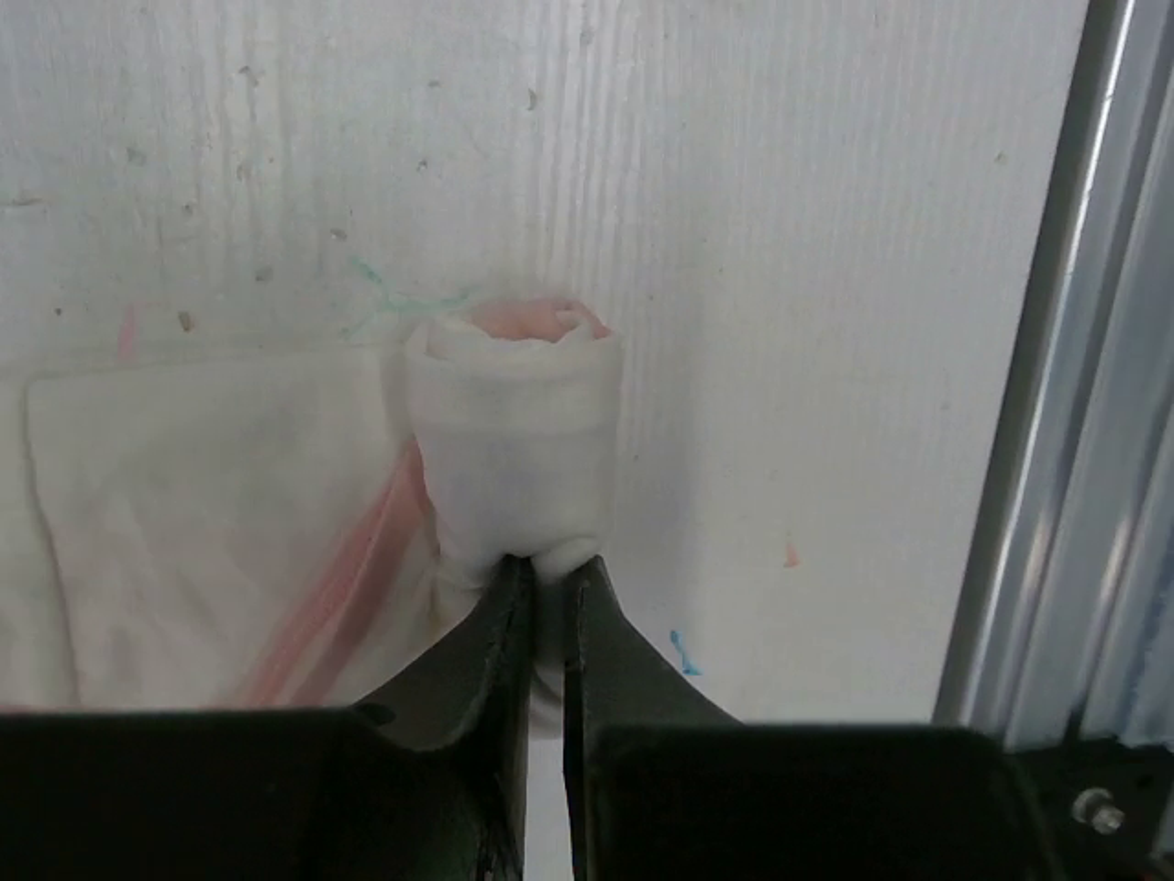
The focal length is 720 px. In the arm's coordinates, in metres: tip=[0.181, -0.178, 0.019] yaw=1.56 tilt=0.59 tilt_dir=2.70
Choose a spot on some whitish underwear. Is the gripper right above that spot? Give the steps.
Whitish underwear: pixel (516, 443)
Spot straight below the gripper: (559, 564)
Offset right in the image ~ -0.009 m
Offset up in the image ~ 0.029 m
Image right, in the arm's axes = (cos(yaw), sin(yaw)) = (cos(1.56), sin(1.56)) = (0.011, 1.000)
Image up, in the arm's axes = (-sin(yaw), cos(yaw)) = (-1.000, 0.011)
Move = offset right * image right + offset up * image up = -0.009 * (0.011, 1.000) + 0.029 * (-1.000, 0.011) = (-0.029, -0.009) m
Goal = tip + move = (0.181, -0.178) + (-0.029, -0.009) = (0.152, -0.187) m
Distance to move = sqrt((-0.029)**2 + (-0.009)**2) = 0.030 m
Lined up (within 0.02 m)? 0.030 >= 0.02, so no
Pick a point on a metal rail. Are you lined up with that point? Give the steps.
Metal rail: pixel (1046, 406)
Spot straight below the gripper: (559, 564)
Offset right in the image ~ 0.135 m
Offset up in the image ~ 0.022 m
Image right, in the arm's axes = (cos(yaw), sin(yaw)) = (cos(1.56), sin(1.56)) = (0.011, 1.000)
Image up, in the arm's axes = (-sin(yaw), cos(yaw)) = (-1.000, 0.011)
Move = offset right * image right + offset up * image up = 0.135 * (0.011, 1.000) + 0.022 * (-1.000, 0.011) = (-0.021, 0.135) m
Goal = tip + move = (0.181, -0.178) + (-0.021, 0.135) = (0.160, -0.043) m
Distance to move = sqrt((-0.021)**2 + 0.135**2) = 0.137 m
Lined up (within 0.02 m)? 0.137 >= 0.02, so no
